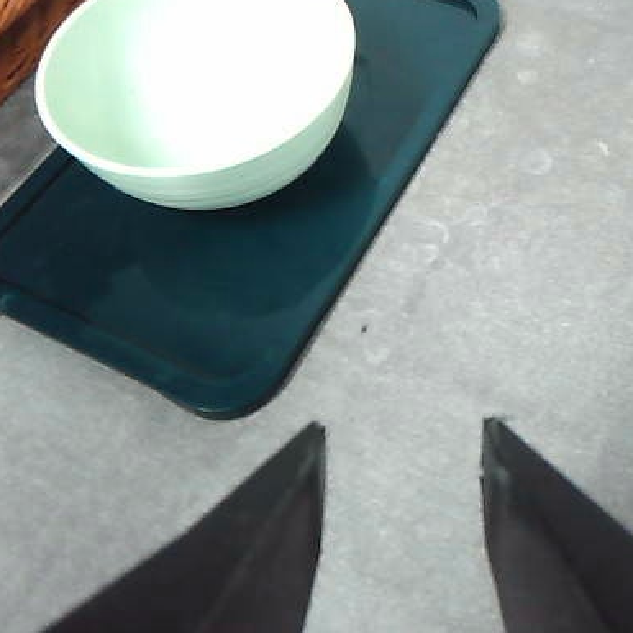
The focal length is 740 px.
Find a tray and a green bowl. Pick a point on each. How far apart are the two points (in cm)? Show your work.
Tray: at (199, 302), depth ≈ 31.5 cm
Green bowl: at (195, 81), depth ≈ 36.2 cm
Offset in the image plane ≈ 10.7 cm
Depth offset = 36.2 − 31.5 = 4.7 cm
Total distance = √(offset in the image plane² + depth offset²) = √(10.7² + 4.7²) = 11.7 cm
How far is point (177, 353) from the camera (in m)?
0.30
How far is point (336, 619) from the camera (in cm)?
25.3
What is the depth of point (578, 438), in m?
0.28
